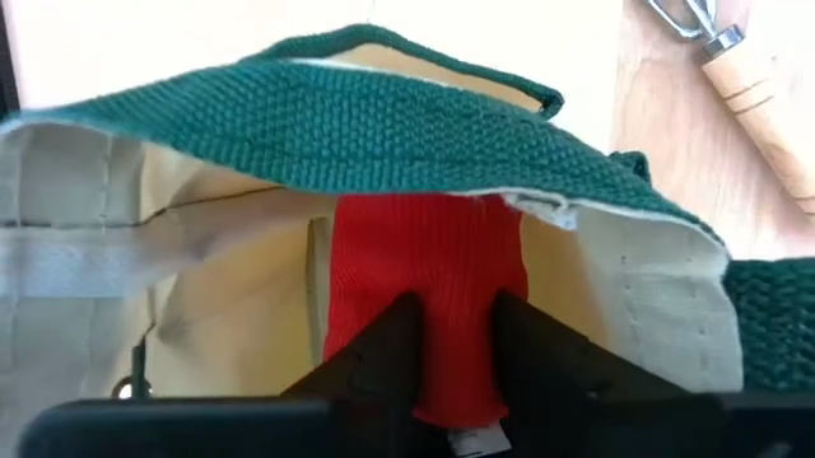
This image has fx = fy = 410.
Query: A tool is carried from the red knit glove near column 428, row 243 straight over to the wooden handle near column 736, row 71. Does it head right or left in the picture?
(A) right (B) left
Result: A
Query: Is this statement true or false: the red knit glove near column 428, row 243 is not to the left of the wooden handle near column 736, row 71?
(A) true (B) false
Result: B
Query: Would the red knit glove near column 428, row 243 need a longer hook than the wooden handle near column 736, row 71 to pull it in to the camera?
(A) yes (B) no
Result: B
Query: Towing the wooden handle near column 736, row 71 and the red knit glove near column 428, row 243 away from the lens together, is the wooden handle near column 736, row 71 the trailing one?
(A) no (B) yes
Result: A
